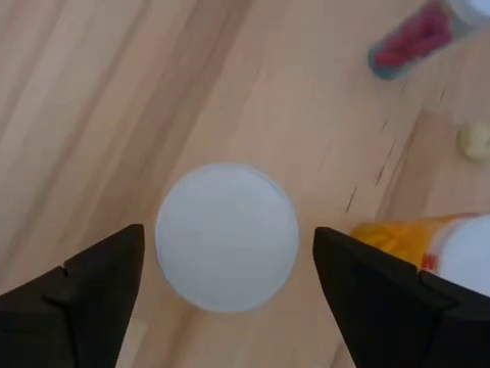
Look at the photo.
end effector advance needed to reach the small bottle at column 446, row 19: 0.06 metres.
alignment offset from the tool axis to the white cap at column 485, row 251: Right: 0.08 metres / down: 0.00 metres.
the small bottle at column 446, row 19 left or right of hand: Right.
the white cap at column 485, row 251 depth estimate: 0.11 metres.
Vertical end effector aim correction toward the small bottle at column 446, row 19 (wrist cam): Up.
